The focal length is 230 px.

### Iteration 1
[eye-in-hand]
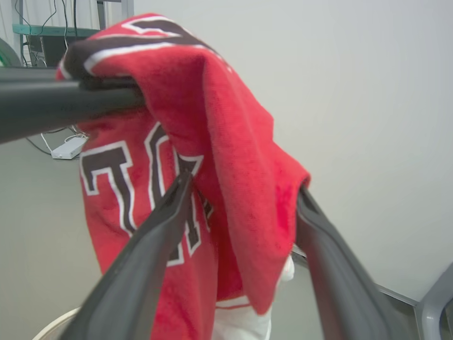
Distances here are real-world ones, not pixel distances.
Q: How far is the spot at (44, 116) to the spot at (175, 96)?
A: It's about 3.9 centimeters.

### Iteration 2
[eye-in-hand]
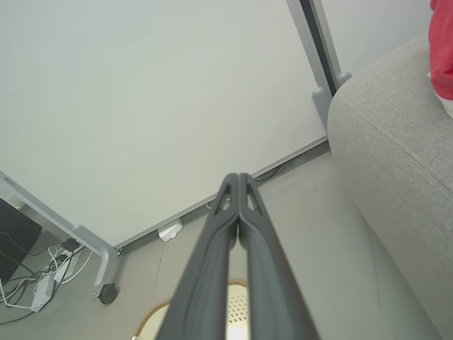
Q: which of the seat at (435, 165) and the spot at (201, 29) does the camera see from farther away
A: Looks like the spot at (201, 29).
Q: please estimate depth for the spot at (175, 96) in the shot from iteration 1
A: 8.0 centimeters or so.
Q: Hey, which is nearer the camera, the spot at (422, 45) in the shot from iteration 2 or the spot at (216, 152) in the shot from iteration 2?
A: It looks like the spot at (422, 45) in the shot from iteration 2 is nearer.
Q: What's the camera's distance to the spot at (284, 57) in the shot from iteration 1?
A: The spot at (284, 57) in the shot from iteration 1 sits about 48.2 centimeters away.
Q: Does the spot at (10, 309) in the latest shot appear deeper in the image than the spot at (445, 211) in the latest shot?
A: Yes
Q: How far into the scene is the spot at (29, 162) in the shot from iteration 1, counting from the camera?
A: 100.9 centimeters, roughly.
